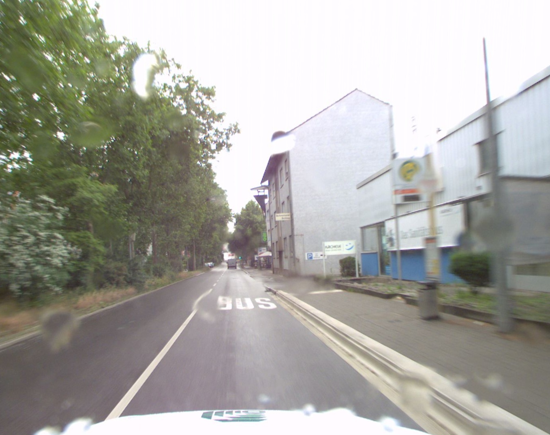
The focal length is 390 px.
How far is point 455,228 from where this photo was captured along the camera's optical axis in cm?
1346

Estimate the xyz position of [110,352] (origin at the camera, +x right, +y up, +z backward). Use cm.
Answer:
(-296, -237, -652)

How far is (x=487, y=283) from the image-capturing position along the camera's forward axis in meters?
12.3

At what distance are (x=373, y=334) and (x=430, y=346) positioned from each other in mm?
1284

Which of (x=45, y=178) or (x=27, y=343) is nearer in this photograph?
(x=27, y=343)

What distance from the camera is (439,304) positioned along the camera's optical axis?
27.5 ft

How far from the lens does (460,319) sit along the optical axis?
25.7 feet

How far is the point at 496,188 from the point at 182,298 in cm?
1277

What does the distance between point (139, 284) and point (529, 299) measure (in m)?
16.9

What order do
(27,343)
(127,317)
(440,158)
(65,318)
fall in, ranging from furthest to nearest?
(440,158)
(127,317)
(65,318)
(27,343)

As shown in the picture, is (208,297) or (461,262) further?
(208,297)

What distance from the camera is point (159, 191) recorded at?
80.6 feet

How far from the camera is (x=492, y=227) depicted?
691 cm

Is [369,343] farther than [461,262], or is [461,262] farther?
[461,262]

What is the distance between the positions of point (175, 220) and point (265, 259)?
30989 millimetres

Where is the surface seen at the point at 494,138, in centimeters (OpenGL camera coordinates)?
(348, 120, -704)

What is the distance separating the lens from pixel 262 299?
51.3 ft

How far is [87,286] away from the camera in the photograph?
13.1 m

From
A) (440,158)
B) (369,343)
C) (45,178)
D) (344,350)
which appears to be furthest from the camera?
(45,178)

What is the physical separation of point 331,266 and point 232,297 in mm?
12962

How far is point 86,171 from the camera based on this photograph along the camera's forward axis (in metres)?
16.0

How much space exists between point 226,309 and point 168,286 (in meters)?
14.4

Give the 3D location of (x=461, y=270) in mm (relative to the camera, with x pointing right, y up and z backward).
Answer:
(4123, -1232, -9394)
